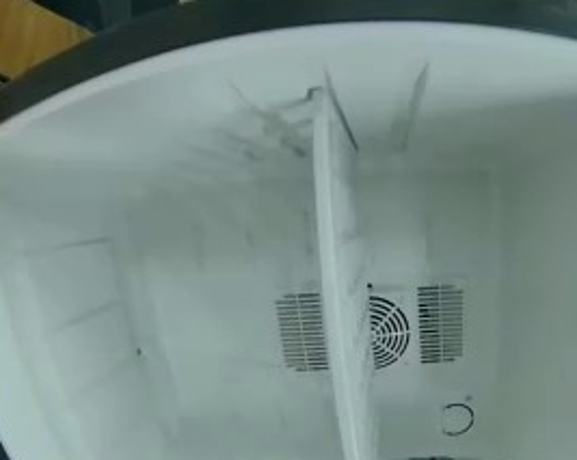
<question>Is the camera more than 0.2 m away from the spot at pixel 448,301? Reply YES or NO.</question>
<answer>YES</answer>
